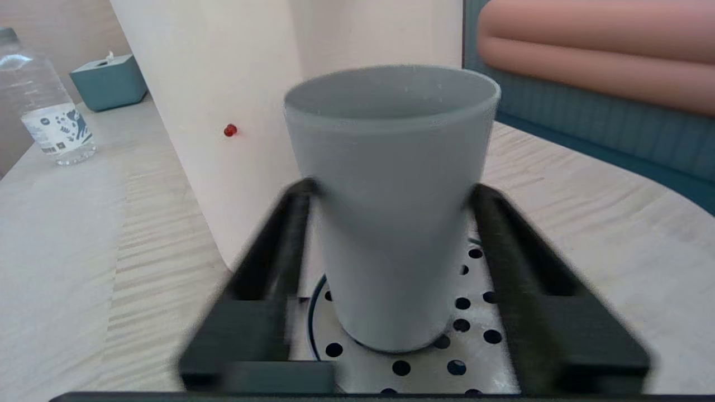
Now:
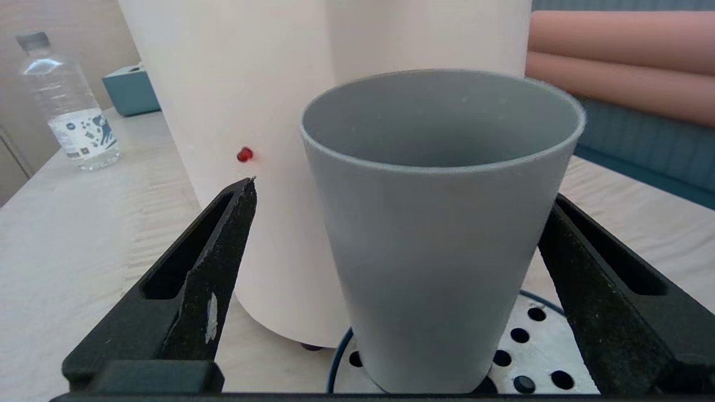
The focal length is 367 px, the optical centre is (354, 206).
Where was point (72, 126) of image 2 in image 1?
[47, 121]
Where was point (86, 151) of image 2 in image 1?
[62, 145]
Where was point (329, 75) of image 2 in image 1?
[296, 62]
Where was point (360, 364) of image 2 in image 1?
[330, 299]
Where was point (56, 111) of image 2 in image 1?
[28, 106]
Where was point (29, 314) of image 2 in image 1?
[29, 294]
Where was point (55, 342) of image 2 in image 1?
[60, 314]
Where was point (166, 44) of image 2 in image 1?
[159, 40]
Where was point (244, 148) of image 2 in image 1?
[230, 125]
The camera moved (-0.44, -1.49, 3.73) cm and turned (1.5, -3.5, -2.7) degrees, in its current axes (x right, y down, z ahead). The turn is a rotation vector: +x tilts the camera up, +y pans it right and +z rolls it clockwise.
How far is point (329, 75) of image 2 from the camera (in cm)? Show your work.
In image 1: (296, 62)
Lens distortion: small
Without the rotation = (296, 62) rotated by (-1.5, 3.5, 2.7) degrees = (326, 72)
Shift in x = 326 − 329 = -3 px, too small to triangulate
Depth by eye ≈ 13.3 cm
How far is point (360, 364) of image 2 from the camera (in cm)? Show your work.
In image 1: (330, 299)
Lens distortion: small
Without the rotation = (330, 299) rotated by (-1.5, 3.5, 2.7) degrees = (348, 308)
Shift in y = 308 − 364 = -56 px
Pixels from centre = 308 − 206 = 102 px
Depth = (focal length × move down − pixels from centre × move ahead) ÷ shift = (367 × (-1.49) − 102 × 3.73) ÷ (-56) = (-546.83 − 380.46) ÷ (-56) = -927.29 ÷ (-56) = 16.6 cm
